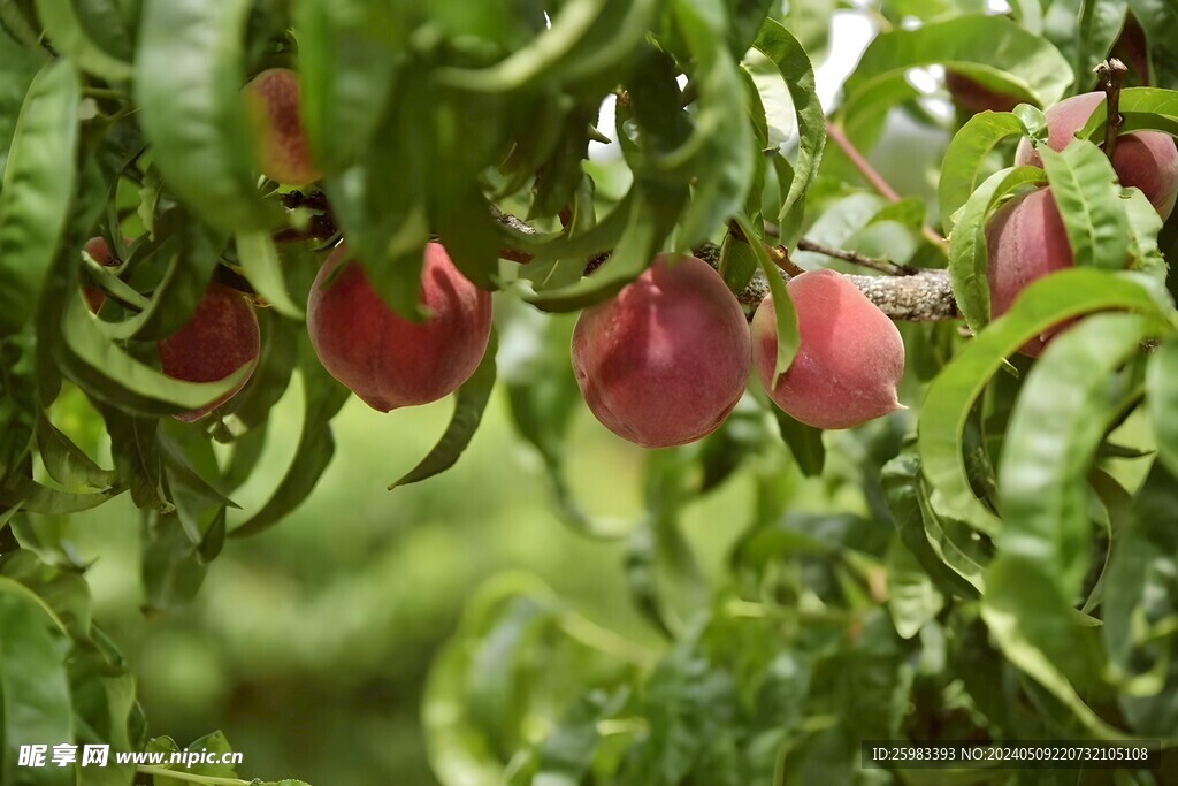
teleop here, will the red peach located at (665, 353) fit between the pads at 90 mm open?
yes
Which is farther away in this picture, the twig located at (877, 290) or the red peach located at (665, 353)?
the twig
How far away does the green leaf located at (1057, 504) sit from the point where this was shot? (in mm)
Close to 486 mm.
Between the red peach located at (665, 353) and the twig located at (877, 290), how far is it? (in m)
0.152 m or so.
